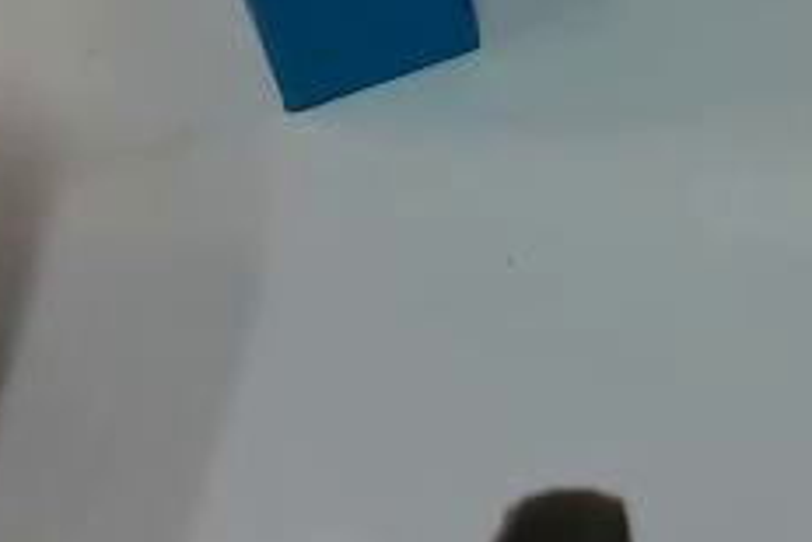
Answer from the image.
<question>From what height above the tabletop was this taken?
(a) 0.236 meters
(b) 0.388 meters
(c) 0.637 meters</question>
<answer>(b) 0.388 meters</answer>
